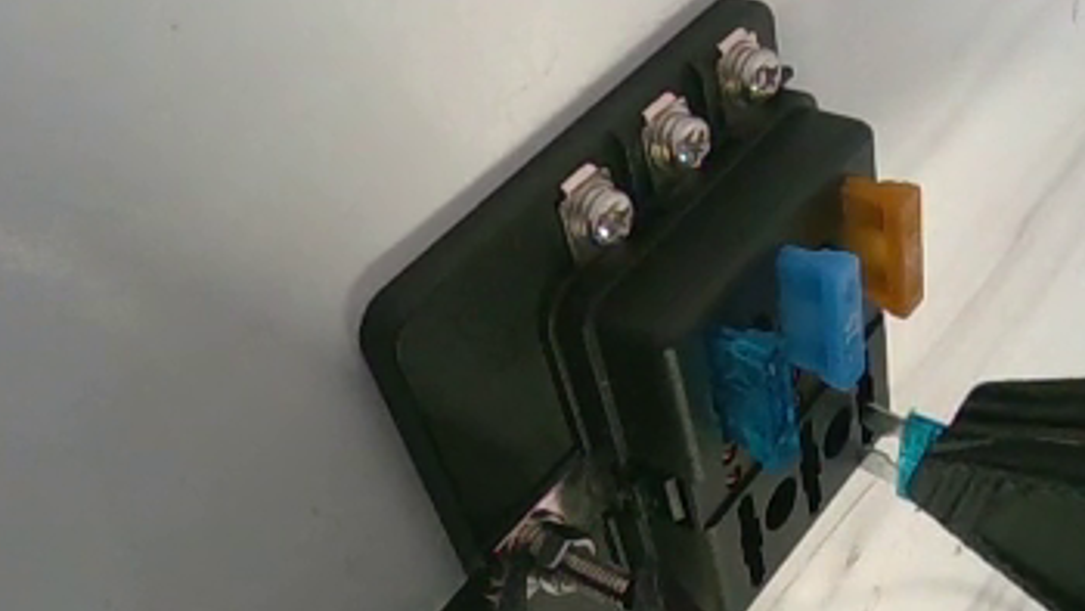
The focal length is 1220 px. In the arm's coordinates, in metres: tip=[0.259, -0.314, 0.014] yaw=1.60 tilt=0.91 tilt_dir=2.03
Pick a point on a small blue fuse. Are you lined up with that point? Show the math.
Small blue fuse: pixel (819, 299)
Going straight down, the gripper lands at: (502, 564)
Offset right in the picture ≈ 0.033 m
Offset up in the picture ≈ 0.031 m
Picture right, in the arm's axes = (cos(yaw), sin(yaw)) = (cos(1.60), sin(1.60)) = (-0.029, 1.000)
Picture up, in the arm's axes = (-sin(yaw), cos(yaw)) = (-1.000, -0.029)
Move = offset right * picture right + offset up * picture up = 0.033 * (-0.029, 1.000) + 0.031 * (-1.000, -0.029) = (-0.032, 0.032) m
Goal = tip + move = (0.259, -0.314) + (-0.032, 0.032) = (0.227, -0.282) m
Distance to move = sqrt((-0.032)^2 + 0.032^2) = 0.045 m
Lined up (within 0.02 m)? 0.045 >= 0.02, so no
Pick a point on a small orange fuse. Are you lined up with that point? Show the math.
Small orange fuse: pixel (881, 209)
Going straight down, the gripper lands at: (502, 564)
Offset right in the picture ≈ 0.048 m
Offset up in the picture ≈ 0.039 m
Picture right, in the arm's axes = (cos(yaw), sin(yaw)) = (cos(1.60), sin(1.60)) = (-0.029, 1.000)
Picture up, in the arm's axes = (-sin(yaw), cos(yaw)) = (-1.000, -0.029)
Move = offset right * picture right + offset up * picture up = 0.048 * (-0.029, 1.000) + 0.039 * (-1.000, -0.029) = (-0.040, 0.047) m
Goal = tip + move = (0.259, -0.314) + (-0.040, 0.047) = (0.219, -0.267) m
Distance to move = sqrt((-0.040)^2 + 0.047^2) = 0.062 m
Lined up (within 0.02 m)? 0.062 >= 0.02, so no
